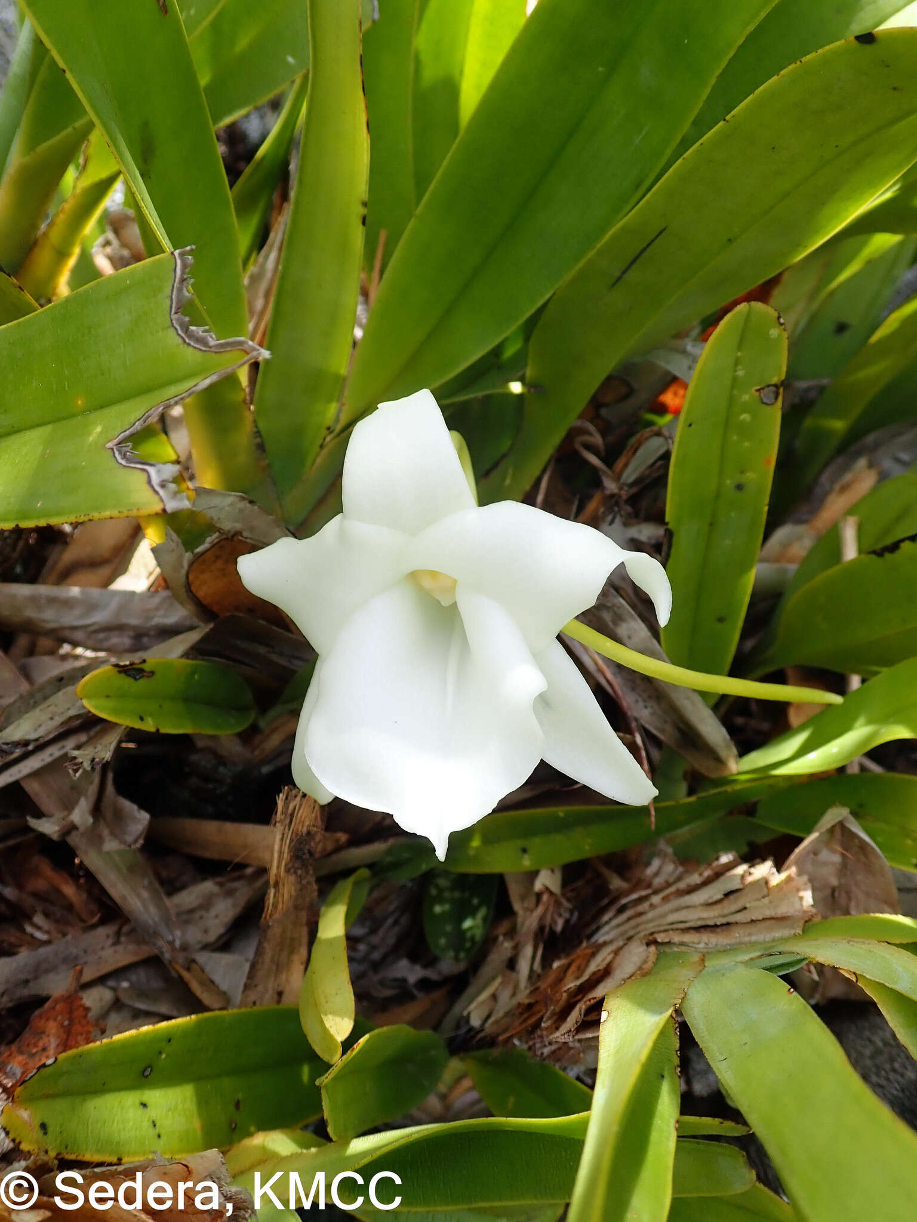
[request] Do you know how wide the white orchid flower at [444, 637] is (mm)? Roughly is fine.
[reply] 81 mm.
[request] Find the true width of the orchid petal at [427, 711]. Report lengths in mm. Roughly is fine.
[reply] 48 mm.
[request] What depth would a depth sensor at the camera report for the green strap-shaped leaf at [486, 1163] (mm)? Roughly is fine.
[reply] 246 mm.
